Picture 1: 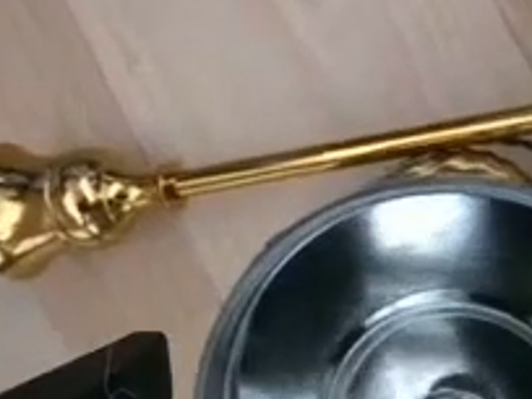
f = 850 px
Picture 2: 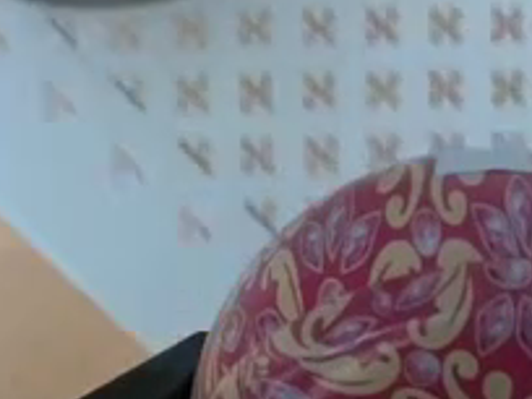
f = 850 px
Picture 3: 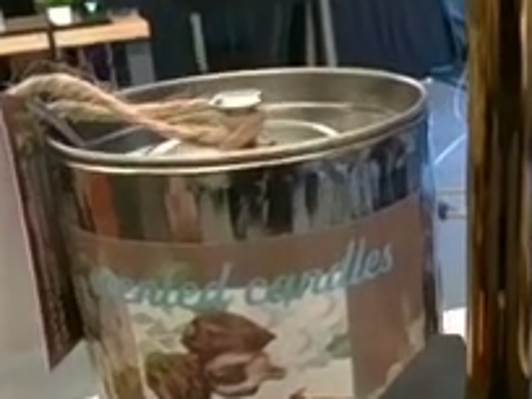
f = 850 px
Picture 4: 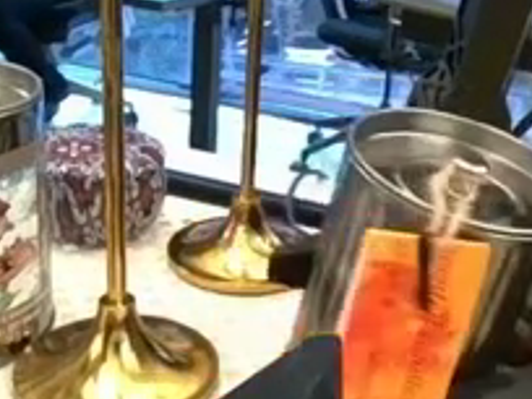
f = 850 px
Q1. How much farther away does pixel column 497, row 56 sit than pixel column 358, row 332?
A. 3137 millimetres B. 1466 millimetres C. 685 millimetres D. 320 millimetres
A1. D

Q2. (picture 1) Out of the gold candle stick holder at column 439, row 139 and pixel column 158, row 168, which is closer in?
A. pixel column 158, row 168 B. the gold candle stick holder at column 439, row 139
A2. B

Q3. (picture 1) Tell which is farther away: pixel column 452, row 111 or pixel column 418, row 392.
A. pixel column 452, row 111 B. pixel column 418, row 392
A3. A

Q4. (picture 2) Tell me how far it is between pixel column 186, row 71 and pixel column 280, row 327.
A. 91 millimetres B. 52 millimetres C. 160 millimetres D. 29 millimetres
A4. A

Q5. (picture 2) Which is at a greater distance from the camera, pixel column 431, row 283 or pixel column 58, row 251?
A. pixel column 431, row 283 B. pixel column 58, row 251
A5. B

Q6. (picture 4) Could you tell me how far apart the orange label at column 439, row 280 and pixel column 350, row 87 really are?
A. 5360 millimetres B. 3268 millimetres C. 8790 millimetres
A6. B

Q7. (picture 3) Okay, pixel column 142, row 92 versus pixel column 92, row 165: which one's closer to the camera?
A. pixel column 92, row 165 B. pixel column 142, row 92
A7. A

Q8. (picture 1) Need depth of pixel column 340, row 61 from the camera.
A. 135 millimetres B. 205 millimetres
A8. B

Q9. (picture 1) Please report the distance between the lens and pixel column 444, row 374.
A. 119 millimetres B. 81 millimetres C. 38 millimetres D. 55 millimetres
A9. A

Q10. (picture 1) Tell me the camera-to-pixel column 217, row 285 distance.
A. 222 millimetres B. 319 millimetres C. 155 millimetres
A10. A

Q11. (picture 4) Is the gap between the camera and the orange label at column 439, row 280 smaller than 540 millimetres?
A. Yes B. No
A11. A

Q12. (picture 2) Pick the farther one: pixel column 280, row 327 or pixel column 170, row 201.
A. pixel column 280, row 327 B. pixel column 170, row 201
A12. B

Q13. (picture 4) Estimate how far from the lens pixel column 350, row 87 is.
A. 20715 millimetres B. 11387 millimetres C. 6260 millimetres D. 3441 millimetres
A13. D

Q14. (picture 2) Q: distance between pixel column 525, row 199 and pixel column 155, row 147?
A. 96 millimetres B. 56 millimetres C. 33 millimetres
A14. A

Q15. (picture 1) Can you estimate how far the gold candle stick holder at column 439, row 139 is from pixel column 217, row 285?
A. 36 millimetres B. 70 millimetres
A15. B

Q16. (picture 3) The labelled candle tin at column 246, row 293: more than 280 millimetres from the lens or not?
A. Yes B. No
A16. B

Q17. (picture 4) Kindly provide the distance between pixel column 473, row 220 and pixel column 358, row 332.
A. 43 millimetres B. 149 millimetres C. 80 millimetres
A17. A

